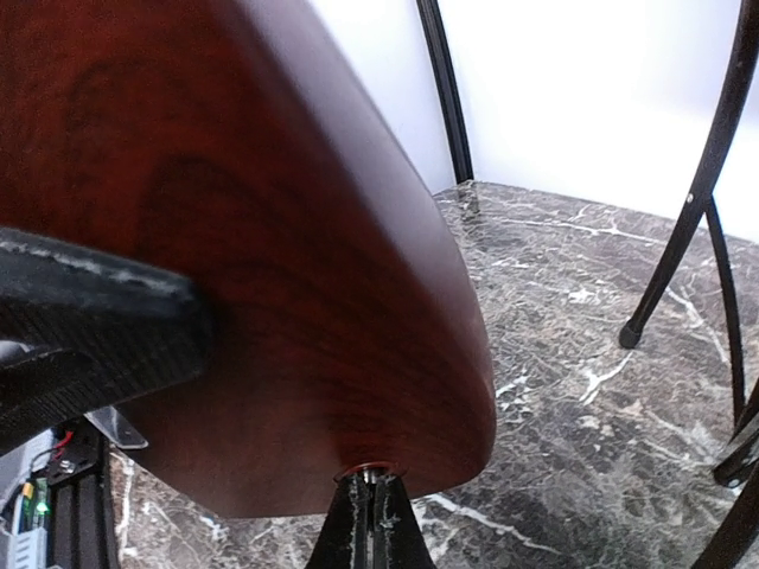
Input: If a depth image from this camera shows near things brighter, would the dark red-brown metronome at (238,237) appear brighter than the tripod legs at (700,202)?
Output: Yes.
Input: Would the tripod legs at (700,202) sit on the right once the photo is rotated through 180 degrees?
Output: No.
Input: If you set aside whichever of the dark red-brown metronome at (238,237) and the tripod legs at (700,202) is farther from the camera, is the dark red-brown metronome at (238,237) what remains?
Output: Yes.
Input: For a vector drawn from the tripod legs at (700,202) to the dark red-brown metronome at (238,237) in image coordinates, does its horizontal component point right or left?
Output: Left.
